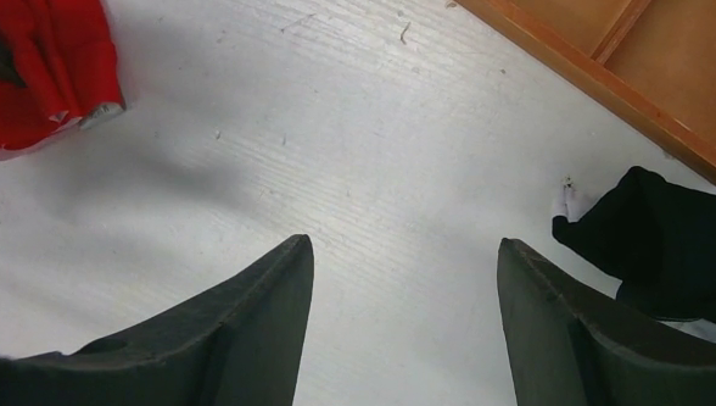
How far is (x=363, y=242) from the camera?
29.4 centimetres

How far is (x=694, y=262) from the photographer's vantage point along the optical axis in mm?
211

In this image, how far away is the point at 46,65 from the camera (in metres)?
0.305

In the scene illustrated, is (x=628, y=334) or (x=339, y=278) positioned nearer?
(x=628, y=334)

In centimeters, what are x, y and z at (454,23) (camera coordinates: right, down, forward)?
(5.0, -9.2, 26.4)

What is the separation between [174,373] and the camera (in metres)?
0.065

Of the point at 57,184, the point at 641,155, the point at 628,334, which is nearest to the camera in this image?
the point at 628,334

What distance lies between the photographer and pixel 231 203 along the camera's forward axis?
1.015ft

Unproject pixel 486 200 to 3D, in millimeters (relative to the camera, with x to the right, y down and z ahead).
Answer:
(68, -1, 274)

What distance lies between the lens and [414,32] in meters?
0.269

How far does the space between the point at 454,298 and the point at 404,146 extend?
86mm

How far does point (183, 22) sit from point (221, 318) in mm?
252

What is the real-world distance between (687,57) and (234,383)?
9.91 inches

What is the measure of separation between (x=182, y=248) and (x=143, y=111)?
81 mm

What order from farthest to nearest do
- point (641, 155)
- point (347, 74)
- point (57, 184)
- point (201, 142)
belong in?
point (57, 184), point (201, 142), point (347, 74), point (641, 155)

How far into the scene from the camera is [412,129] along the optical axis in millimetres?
277

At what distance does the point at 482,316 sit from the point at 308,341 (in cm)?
10.1

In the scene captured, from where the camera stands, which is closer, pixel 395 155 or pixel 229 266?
pixel 395 155

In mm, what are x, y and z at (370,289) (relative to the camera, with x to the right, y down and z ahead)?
(8, 48, 297)

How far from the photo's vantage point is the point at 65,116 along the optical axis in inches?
12.04

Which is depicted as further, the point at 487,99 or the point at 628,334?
the point at 487,99

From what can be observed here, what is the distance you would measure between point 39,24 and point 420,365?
0.283 m

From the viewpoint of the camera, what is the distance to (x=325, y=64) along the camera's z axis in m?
0.283
